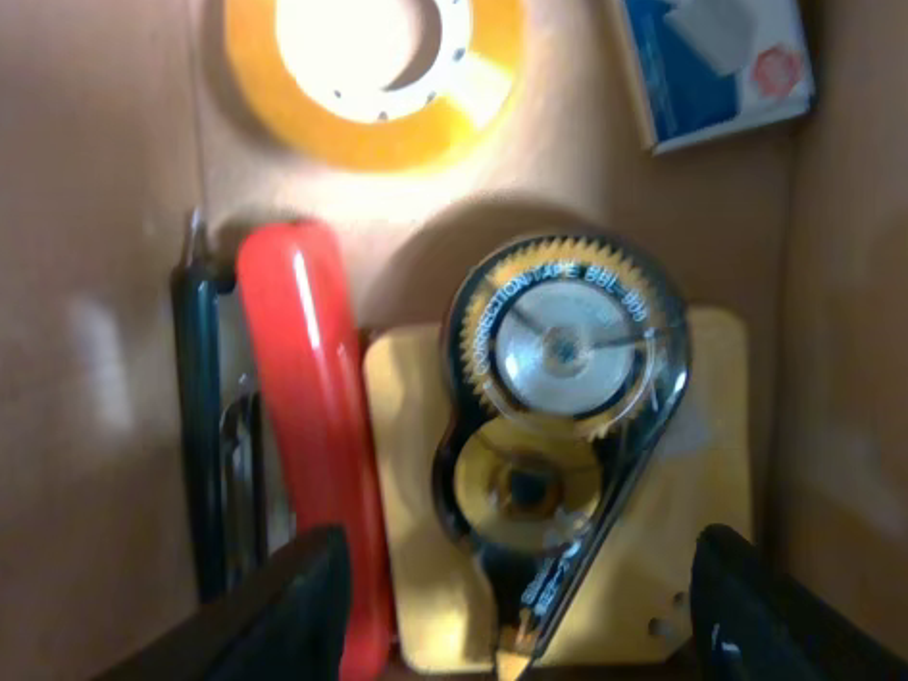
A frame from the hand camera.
Question: What distance along the pointing axis separates the jaws from the yellow tape roll at x=378, y=131 in inches?
Answer: 2.2 in

Question: Must the end effector translate rightward to align with the yellow tape roll at x=378, y=131? Return a boolean.
Answer: False

Question: Am I supposed to move up or down in my camera frame to point at the yellow tape roll at x=378, y=131?
Answer: Up

